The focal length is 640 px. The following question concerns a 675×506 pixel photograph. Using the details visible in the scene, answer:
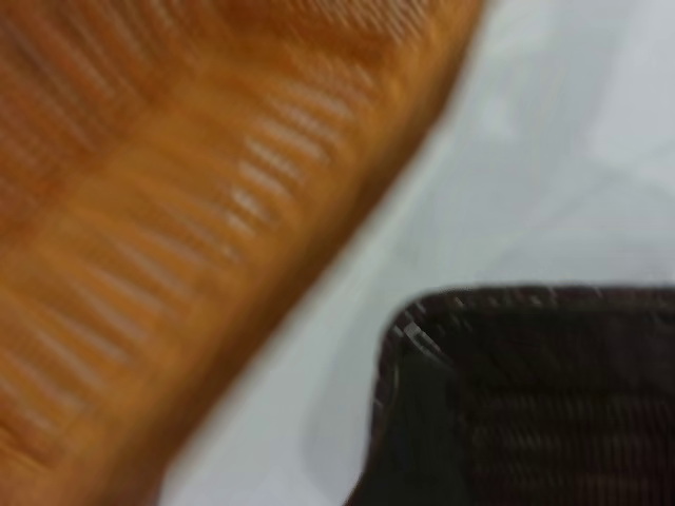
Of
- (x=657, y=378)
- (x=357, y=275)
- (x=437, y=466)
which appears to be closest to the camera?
(x=437, y=466)

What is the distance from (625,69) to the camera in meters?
0.430

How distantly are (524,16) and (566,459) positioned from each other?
0.318 meters

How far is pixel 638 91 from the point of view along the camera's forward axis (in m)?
0.421

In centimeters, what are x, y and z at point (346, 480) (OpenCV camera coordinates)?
(0.2, 14.5, 42.9)

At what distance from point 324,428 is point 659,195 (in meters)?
0.263

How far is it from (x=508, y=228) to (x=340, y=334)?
141 mm

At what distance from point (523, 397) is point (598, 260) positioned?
0.095m

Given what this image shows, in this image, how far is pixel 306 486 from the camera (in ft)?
1.452

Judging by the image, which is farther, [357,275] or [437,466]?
[357,275]

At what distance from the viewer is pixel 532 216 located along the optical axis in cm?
42.6

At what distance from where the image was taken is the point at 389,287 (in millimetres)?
462

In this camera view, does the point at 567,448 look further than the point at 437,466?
Yes

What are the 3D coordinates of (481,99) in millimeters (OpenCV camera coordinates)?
(102, -120, 481)

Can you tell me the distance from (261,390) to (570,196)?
0.260 m

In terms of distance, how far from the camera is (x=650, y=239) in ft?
1.262

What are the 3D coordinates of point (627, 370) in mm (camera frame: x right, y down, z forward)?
(153, 59, 352)

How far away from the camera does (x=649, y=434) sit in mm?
360

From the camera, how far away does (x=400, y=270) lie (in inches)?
18.22

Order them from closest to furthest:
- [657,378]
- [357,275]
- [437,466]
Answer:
[437,466] < [657,378] < [357,275]

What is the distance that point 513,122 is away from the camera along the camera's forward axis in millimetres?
459

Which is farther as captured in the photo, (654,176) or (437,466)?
(654,176)
